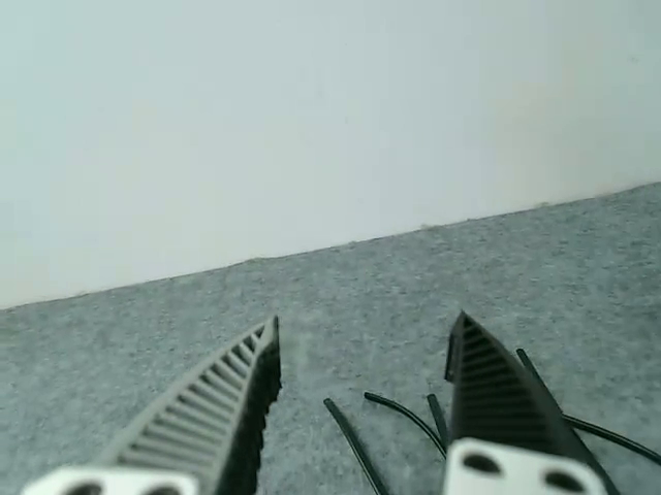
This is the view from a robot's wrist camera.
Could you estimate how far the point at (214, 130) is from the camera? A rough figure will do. That's 17 in.
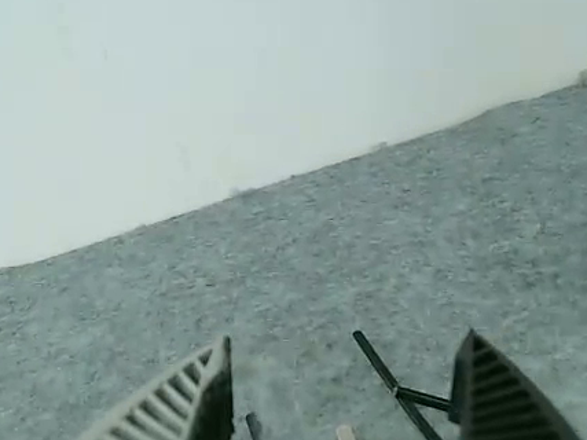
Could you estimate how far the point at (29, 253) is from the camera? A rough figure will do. That's 18 in.
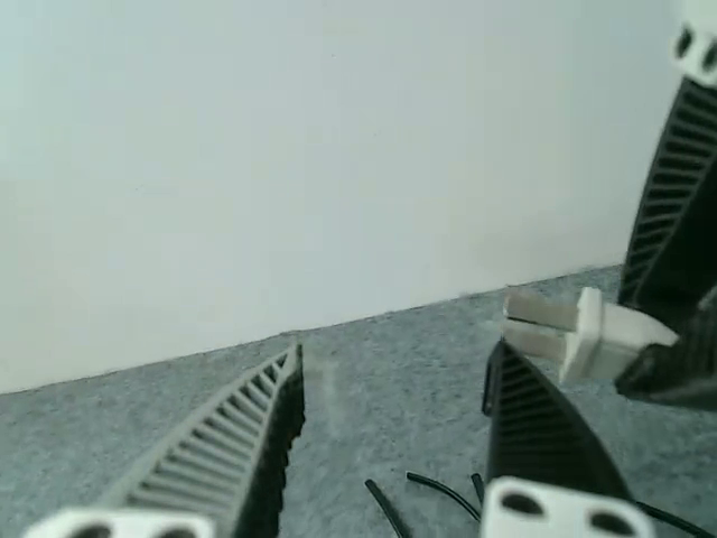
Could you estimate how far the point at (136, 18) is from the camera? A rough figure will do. That's 15 in.
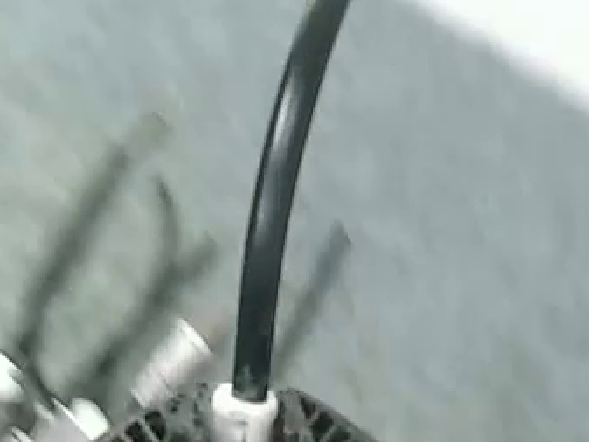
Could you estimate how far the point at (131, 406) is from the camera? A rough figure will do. That's 13 in.
